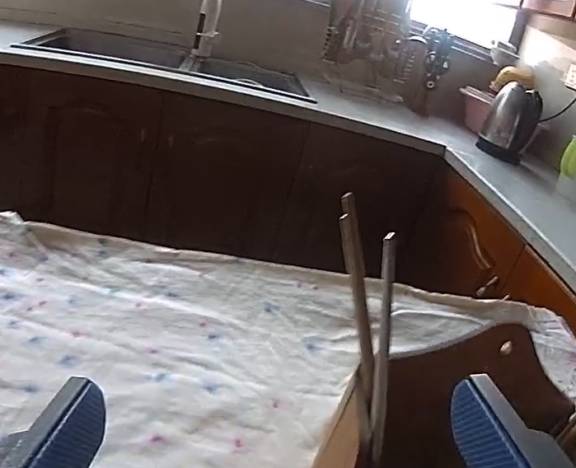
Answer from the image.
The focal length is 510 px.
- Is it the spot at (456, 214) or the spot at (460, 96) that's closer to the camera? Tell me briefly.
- The spot at (456, 214), it seems.
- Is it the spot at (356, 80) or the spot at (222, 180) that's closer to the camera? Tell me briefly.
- The spot at (222, 180), it seems.
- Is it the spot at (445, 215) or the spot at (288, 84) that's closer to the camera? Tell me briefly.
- The spot at (445, 215), it seems.
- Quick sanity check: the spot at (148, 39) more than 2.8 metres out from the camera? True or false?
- False.
